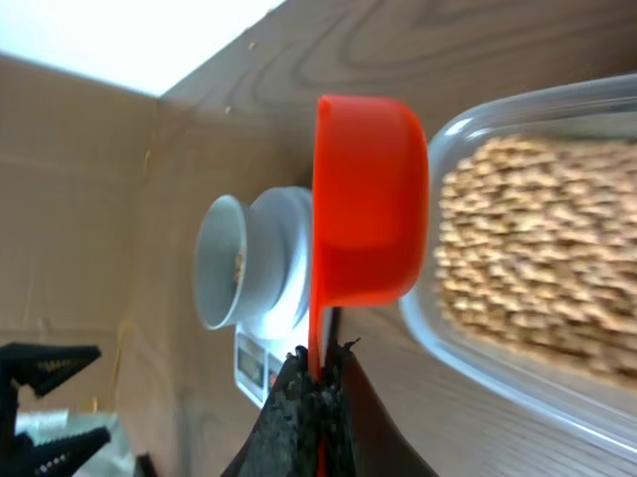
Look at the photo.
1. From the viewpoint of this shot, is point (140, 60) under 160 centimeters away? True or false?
true
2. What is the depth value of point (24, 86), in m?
0.942 meters
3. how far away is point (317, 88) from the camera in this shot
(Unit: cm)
44.0 centimeters
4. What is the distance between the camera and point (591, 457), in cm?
20.1 centimeters
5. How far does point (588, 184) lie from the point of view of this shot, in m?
0.169 meters
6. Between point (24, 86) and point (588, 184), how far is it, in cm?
113.4 centimeters
